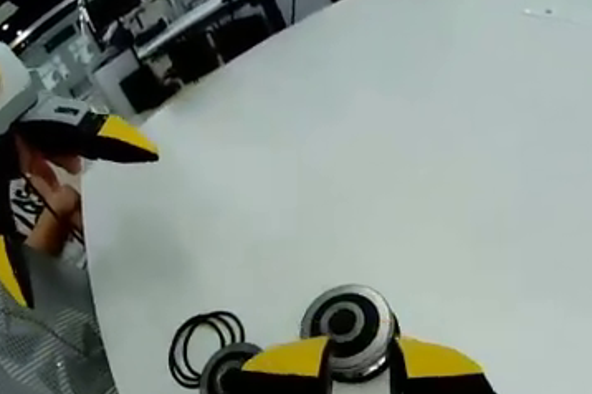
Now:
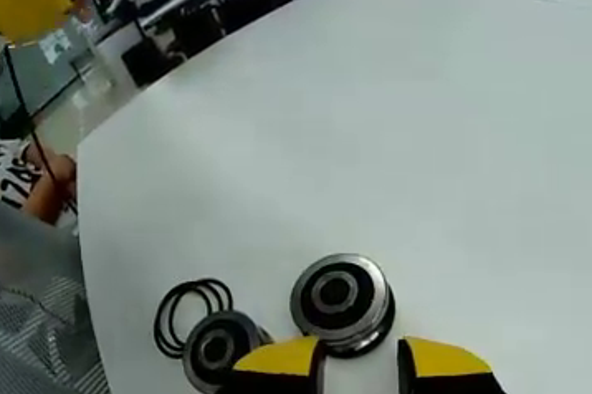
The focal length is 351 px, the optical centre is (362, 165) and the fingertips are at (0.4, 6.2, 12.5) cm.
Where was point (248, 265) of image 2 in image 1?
[258, 296]
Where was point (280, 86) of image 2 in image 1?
[279, 116]
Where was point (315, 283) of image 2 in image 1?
[323, 314]
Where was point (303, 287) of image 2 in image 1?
[312, 316]
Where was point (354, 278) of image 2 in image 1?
[360, 309]
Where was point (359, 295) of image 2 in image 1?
[365, 325]
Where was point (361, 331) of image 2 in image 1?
[368, 358]
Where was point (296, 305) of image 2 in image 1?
[306, 333]
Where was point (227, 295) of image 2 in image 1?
[239, 327]
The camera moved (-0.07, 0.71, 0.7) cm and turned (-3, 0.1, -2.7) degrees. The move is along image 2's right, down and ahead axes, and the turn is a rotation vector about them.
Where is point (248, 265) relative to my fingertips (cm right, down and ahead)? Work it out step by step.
Same point in image 1: (258, 296)
Lens distortion: too large to triangulate
Estimated depth ≈ 17.9 cm
Right of the camera ≈ -6.2 cm
Down from the camera ≈ 5.5 cm
From the fingertips = (right, down, depth) − fingertips = (-6.2, 5.5, 17.9) − (0.4, 6.2, 12.5) = (-6.6, -0.7, 5.4) cm
Is that point where the fingertips would close? no
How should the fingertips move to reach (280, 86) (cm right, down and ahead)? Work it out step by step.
Same point in image 1: (279, 116)
Lens distortion: small
Without the rotation = (279, 116) rotated by (3, -0.1, 2.7) degrees = (280, 93)
Parallax in y = 93 − 86 = 7 px, too small to triangulate
Estimated depth ≈ 33.0 cm
Right of the camera ≈ -8.1 cm
Down from the camera ≈ -7.6 cm
From the fingertips = (right, down, depth) − fingertips = (-8.1, -7.6, 33.0) − (0.4, 6.2, 12.5) = (-8.5, -13.8, 20.5) cm
Is that point where the fingertips would close? no
